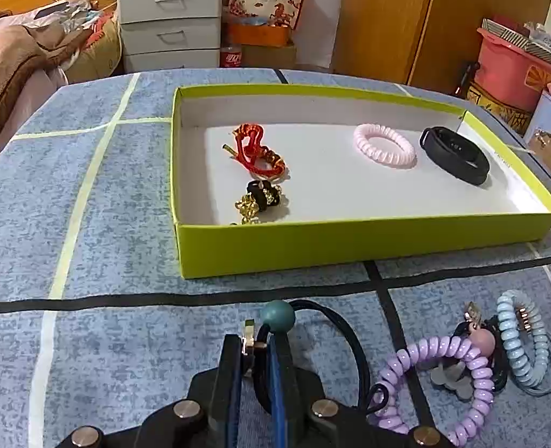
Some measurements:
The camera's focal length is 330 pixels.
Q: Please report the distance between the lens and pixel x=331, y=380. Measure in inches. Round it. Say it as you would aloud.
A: Five inches
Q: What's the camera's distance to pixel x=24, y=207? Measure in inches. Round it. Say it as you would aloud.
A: Six inches
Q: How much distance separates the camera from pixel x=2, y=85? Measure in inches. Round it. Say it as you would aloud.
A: Seventeen inches
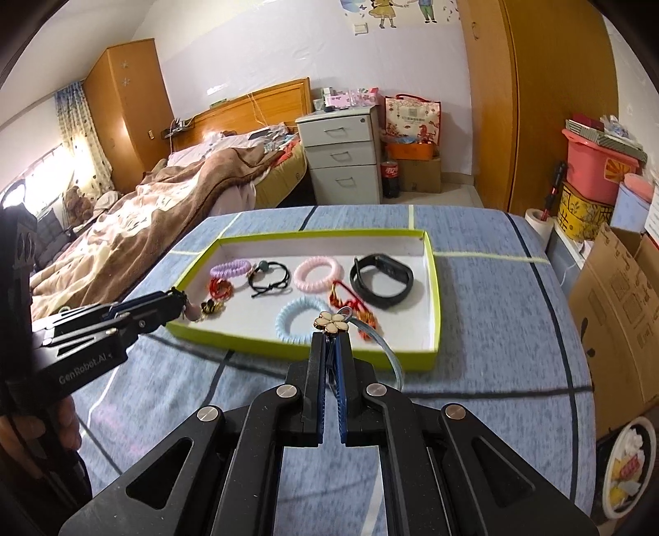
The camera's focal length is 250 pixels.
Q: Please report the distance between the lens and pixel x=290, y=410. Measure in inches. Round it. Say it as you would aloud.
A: Three inches
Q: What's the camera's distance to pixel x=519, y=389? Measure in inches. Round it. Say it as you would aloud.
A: Five inches
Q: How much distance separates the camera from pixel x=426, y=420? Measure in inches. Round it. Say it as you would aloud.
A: Three inches
